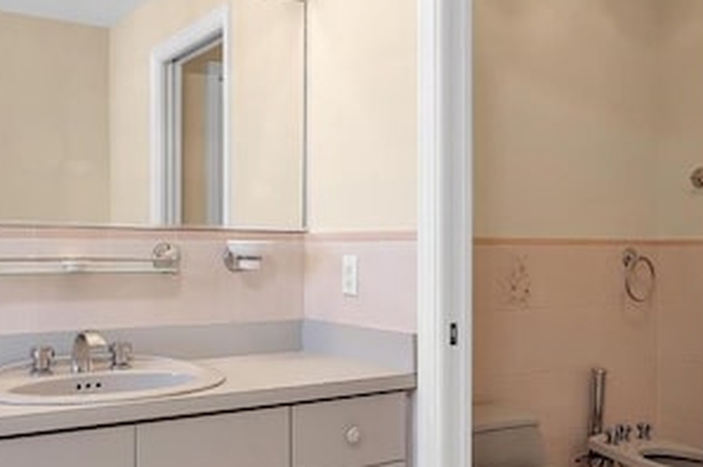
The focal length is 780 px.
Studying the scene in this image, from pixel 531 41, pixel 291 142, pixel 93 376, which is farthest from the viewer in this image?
pixel 531 41

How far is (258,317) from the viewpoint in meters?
2.35

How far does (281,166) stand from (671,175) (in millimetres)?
1829

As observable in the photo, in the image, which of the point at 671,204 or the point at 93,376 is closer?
the point at 93,376

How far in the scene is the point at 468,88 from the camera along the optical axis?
2.05m

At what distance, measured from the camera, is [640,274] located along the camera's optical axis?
3346 mm

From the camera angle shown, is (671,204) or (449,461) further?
(671,204)

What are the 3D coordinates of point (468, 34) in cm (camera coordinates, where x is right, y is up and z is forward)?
(29, 50, 205)

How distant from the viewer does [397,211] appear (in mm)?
2111

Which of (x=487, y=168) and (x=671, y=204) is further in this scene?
(x=671, y=204)

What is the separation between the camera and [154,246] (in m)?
2.19

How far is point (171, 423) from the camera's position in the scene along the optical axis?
1.62 m

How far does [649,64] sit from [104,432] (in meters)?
2.81

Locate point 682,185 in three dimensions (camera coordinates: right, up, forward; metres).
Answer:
(1.36, 0.19, 3.36)

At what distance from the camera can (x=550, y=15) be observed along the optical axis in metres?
3.10

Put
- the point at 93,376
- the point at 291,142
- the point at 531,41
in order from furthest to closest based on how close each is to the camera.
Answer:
the point at 531,41, the point at 291,142, the point at 93,376

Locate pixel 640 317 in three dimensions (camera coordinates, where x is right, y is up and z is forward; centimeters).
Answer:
(120, -36, 332)

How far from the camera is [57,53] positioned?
2108 mm

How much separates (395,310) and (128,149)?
2.84ft

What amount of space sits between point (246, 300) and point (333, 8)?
0.91 m

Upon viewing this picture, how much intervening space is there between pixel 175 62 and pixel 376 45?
0.58 m

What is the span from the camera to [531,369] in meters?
2.96

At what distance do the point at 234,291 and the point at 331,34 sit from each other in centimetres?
82
